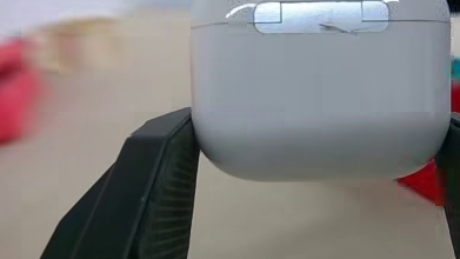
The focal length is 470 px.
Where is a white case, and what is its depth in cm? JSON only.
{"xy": [322, 58], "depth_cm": 8.8}
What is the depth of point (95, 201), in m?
0.07
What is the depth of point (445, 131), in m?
0.09
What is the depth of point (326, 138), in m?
0.09
